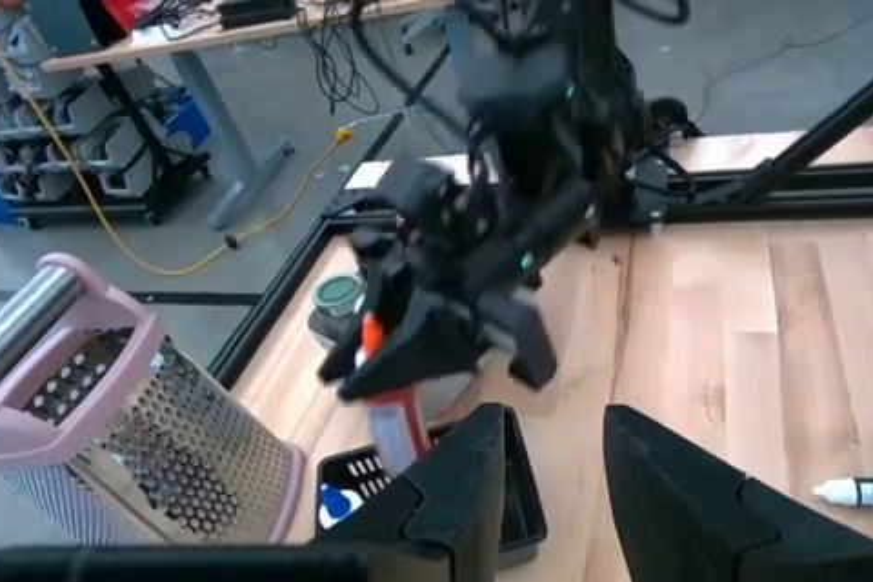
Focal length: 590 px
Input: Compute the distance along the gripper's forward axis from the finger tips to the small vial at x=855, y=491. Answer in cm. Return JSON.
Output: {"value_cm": 23.5}
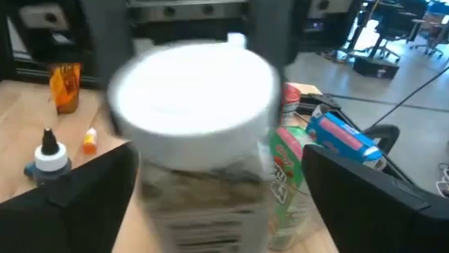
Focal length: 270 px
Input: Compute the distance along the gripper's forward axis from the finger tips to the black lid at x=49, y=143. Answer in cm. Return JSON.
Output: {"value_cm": 12.5}
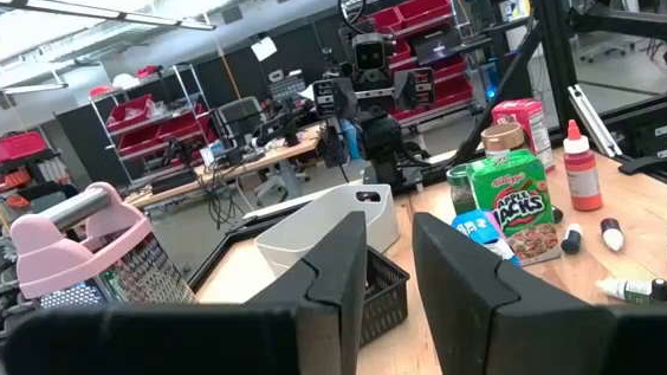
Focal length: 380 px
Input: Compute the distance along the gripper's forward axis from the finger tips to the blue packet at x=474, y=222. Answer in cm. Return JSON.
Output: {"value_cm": 16.7}
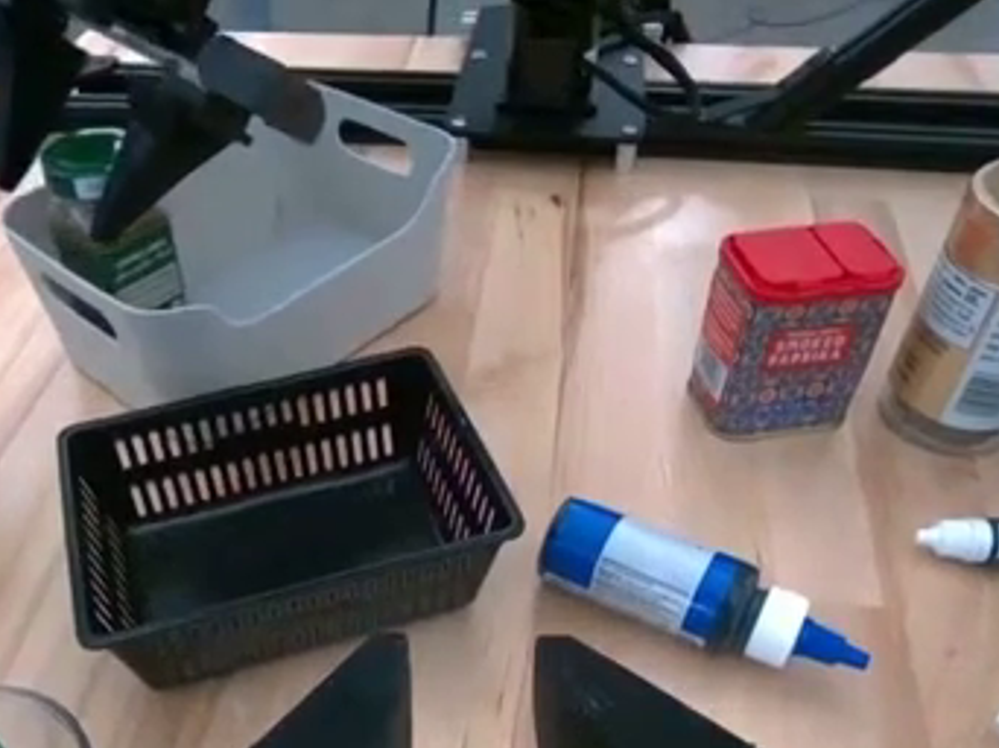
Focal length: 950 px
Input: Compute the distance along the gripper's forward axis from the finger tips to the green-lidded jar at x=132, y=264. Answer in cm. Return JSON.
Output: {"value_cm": 36.7}
